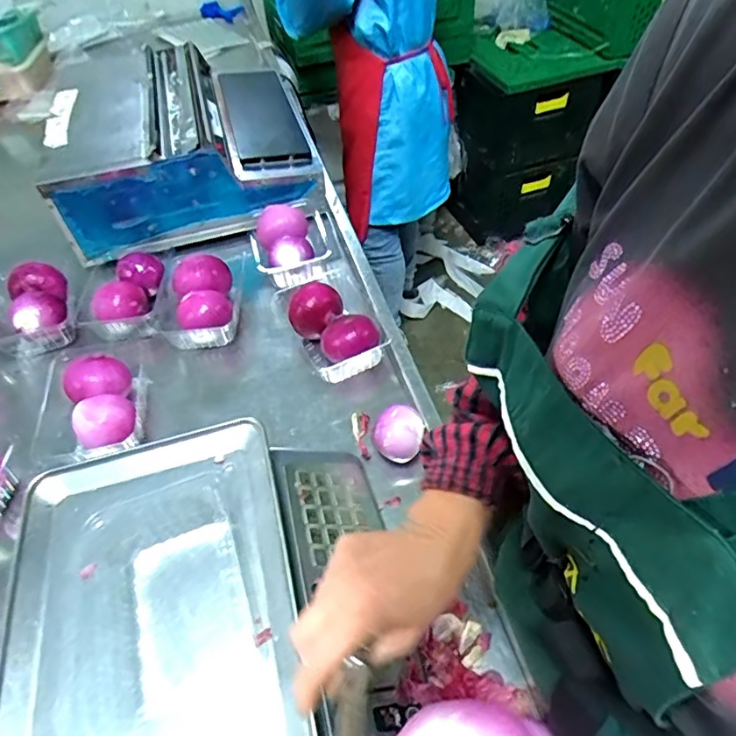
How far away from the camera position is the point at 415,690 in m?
0.45

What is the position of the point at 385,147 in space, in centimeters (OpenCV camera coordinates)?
(4.2, -54.3, 131.9)

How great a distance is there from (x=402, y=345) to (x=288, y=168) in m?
0.45

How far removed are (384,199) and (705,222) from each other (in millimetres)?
1233

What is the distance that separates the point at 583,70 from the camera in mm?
1857

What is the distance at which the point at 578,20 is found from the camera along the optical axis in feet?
6.36

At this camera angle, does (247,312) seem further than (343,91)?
No

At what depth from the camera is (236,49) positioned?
2.08 meters

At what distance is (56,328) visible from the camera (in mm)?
777

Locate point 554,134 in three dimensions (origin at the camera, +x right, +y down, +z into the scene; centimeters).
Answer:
(66.0, -82.7, 189.7)

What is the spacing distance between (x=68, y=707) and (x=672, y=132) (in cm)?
54.2

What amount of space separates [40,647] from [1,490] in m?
0.26

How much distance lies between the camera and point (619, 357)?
0.23m

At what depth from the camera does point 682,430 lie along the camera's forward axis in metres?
0.21

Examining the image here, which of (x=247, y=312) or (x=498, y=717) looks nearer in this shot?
(x=498, y=717)

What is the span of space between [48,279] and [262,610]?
2.238ft

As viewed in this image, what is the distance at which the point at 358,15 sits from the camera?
1221 millimetres

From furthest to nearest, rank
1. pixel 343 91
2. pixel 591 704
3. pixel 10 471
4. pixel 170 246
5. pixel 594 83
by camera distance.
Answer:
pixel 594 83 > pixel 343 91 > pixel 170 246 > pixel 10 471 > pixel 591 704

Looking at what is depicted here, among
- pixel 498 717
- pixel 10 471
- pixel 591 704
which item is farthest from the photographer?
pixel 10 471

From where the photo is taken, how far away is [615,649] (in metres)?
0.28

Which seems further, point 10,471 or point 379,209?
point 379,209

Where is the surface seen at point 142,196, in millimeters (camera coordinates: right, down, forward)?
(-374, -284, 888)

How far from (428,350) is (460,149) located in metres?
0.90
